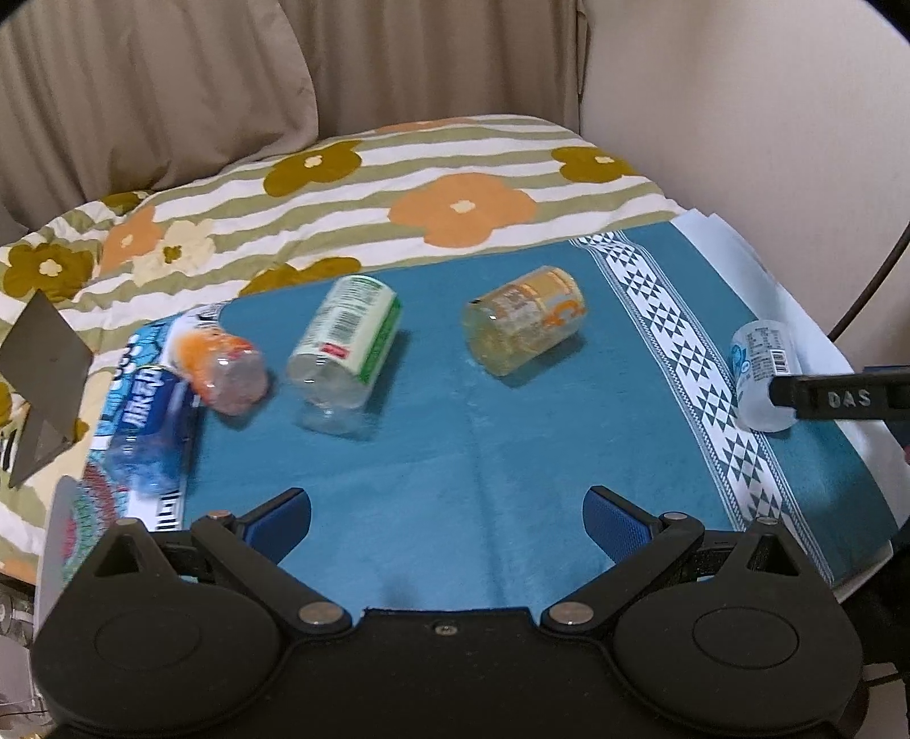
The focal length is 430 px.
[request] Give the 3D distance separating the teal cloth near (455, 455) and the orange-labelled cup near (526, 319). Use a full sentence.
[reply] In the real scene, the teal cloth and the orange-labelled cup near (526, 319) are separated by 104 millimeters, point to point.
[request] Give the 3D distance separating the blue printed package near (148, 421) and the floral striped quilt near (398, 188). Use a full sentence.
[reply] In the real scene, the blue printed package and the floral striped quilt are separated by 773 millimeters, point to point.
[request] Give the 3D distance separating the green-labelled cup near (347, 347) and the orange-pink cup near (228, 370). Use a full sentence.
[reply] In the real scene, the green-labelled cup near (347, 347) and the orange-pink cup near (228, 370) are separated by 93 millimeters, point to point.
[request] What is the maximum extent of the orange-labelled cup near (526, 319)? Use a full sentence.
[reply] Lengthwise, the orange-labelled cup near (526, 319) comes in at around 95 millimeters.
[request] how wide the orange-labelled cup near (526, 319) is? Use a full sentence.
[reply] To grasp the orange-labelled cup near (526, 319), the gripper must open about 58 millimeters.
